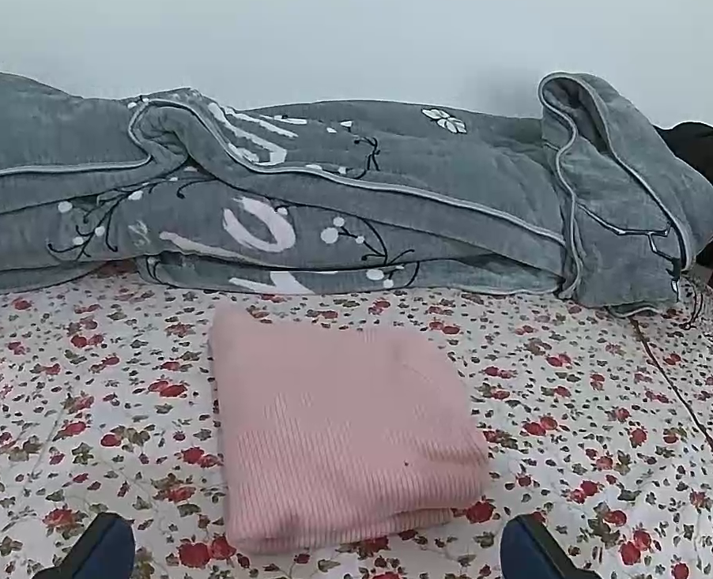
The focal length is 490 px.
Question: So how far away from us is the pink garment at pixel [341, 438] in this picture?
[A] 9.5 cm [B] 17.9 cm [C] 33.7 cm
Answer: C

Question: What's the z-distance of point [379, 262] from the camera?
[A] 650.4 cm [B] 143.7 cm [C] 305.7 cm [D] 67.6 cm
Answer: D

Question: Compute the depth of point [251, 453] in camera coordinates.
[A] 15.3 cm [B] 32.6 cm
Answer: B

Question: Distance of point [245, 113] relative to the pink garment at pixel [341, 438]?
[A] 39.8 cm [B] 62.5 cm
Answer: B

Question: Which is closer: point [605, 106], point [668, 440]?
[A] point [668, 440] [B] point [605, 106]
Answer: A

